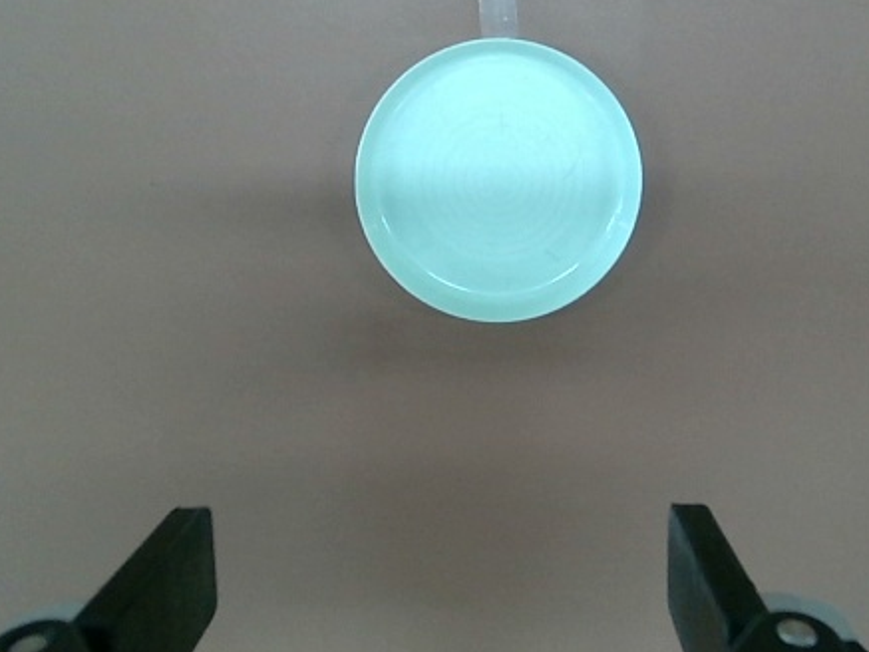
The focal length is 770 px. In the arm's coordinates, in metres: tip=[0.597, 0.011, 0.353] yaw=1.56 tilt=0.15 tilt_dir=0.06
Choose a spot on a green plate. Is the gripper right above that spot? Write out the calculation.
Green plate: pixel (500, 181)
Spot straight below the gripper: (467, 195)
Offset right in the image ≈ 0.023 m
Offset up in the image ≈ 0.008 m
Image right, in the arm's axes = (cos(yaw), sin(yaw)) = (cos(1.56), sin(1.56)) = (0.011, 1.000)
Image up, in the arm's axes = (-sin(yaw), cos(yaw)) = (-1.000, 0.011)
Move = offset right × image right + offset up × image up = 0.023 × (0.011, 1.000) + 0.008 × (-1.000, 0.011) = (-0.008, 0.023) m
Target = tip + move = (0.597, 0.011) + (-0.008, 0.023) = (0.589, 0.034) m
Distance to move = √((-0.008)² + 0.023²) = 0.024 m
Lined up (within 0.02 m)? 0.024 ≥ 0.02, so no
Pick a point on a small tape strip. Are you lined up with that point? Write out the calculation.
Small tape strip: pixel (498, 10)
Spot straight below the gripper: (467, 195)
Offset right in the image ≈ 0.024 m
Offset up in the image ≈ 0.117 m
Image right, in the arm's axes = (cos(yaw), sin(yaw)) = (cos(1.56), sin(1.56)) = (0.011, 1.000)
Image up, in the arm's axes = (-sin(yaw), cos(yaw)) = (-1.000, 0.011)
Move = offset right × image right + offset up × image up = 0.024 × (0.011, 1.000) + 0.117 × (-1.000, 0.011) = (-0.117, 0.025) m
Target = tip + move = (0.597, 0.011) + (-0.117, 0.025) = (0.480, 0.036) m
Distance to move = √((-0.117)² + 0.025²) = 0.120 m
Lined up (within 0.02 m)? 0.120 ≥ 0.02, so no
